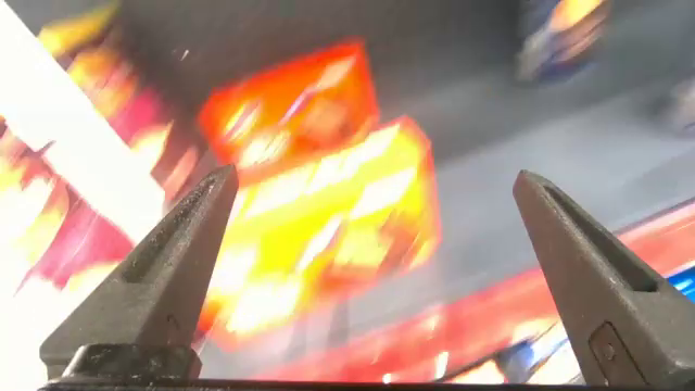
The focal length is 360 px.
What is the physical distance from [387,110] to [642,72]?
11.33 inches

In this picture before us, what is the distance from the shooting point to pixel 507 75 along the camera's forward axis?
449mm

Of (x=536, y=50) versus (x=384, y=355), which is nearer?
(x=384, y=355)

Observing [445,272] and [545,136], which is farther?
[545,136]

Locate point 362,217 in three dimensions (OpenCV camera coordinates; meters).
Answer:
(0.010, 0.012, 0.234)

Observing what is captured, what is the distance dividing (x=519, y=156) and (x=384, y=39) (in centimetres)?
20.6

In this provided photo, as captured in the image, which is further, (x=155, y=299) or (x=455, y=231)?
(x=455, y=231)

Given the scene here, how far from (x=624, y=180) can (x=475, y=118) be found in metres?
0.15

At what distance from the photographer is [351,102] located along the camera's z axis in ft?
1.27

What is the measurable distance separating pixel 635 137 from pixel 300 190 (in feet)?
1.03

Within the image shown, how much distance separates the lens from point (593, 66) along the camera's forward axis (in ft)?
1.39

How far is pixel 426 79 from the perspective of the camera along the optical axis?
0.46 m

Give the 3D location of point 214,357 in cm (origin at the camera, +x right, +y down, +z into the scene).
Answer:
(-9.8, 11.7, 26.3)

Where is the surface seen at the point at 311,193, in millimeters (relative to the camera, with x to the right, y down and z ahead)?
(-23, -4, 230)

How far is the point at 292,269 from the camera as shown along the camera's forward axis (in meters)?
0.25

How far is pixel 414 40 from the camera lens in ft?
1.40

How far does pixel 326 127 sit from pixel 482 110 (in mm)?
180

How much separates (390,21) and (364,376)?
1.203 ft

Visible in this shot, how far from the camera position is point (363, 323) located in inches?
10.02

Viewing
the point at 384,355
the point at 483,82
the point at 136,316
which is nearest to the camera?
the point at 136,316

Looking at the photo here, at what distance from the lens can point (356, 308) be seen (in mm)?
263

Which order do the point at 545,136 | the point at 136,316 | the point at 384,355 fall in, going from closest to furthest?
the point at 136,316, the point at 384,355, the point at 545,136

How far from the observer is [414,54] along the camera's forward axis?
0.44 metres
